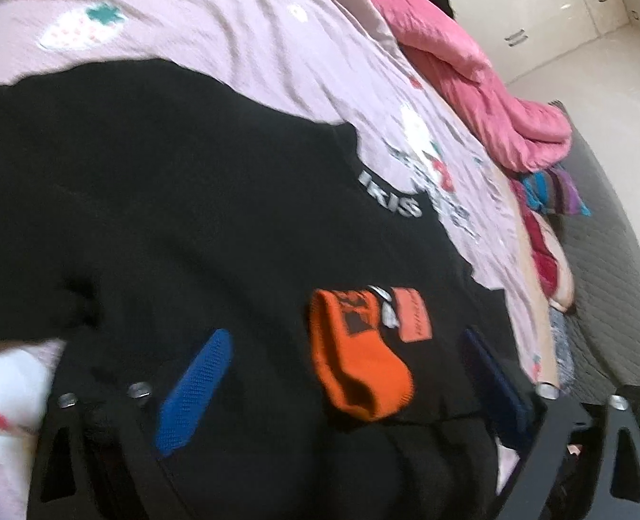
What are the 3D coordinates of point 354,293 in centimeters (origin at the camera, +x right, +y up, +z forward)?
(2.2, -2.2, 18.7)

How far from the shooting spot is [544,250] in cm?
96.6

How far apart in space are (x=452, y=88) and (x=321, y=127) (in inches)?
31.78

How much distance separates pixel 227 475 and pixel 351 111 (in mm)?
340

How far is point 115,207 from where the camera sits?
102 millimetres

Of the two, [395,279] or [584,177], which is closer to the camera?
[395,279]

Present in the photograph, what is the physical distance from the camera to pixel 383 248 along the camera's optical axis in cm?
24.2

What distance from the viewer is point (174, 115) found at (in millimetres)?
134

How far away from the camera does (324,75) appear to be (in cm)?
28.8

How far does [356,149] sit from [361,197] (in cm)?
5.0

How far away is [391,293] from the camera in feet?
0.736

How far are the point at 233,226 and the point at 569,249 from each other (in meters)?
1.630

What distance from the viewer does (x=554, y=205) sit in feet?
3.470

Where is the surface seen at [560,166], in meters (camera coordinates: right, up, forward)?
(1.321, 0.511, 1.148)

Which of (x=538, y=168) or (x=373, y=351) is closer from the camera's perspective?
(x=373, y=351)

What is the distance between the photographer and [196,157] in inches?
5.52

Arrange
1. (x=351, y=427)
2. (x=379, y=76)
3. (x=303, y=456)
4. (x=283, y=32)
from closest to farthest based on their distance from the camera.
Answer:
(x=303, y=456)
(x=351, y=427)
(x=283, y=32)
(x=379, y=76)

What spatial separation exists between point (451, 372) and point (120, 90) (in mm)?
330

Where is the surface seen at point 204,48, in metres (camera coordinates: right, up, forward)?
(-0.098, 0.169, 0.178)

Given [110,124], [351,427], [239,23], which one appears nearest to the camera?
[110,124]

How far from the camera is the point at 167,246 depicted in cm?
11.5

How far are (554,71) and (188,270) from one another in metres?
3.147

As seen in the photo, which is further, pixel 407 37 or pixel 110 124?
pixel 407 37
